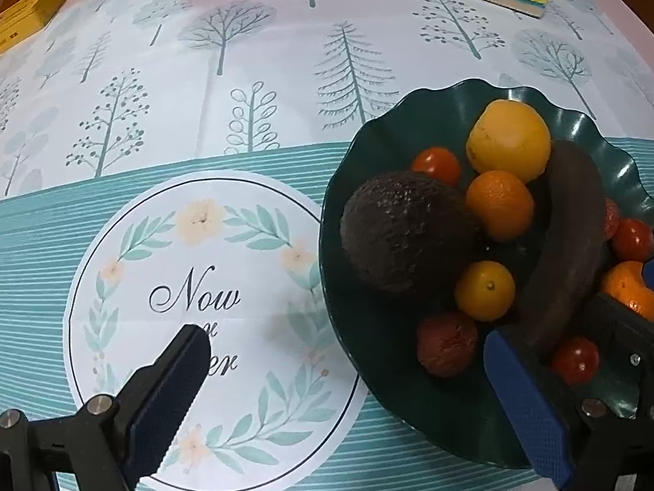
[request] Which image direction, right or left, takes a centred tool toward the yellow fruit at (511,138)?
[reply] right
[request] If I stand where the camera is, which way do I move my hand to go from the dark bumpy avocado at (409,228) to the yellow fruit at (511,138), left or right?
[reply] right
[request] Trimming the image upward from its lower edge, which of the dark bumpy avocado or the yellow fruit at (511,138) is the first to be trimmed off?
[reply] the dark bumpy avocado
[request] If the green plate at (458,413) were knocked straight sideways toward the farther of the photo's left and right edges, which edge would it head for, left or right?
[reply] left
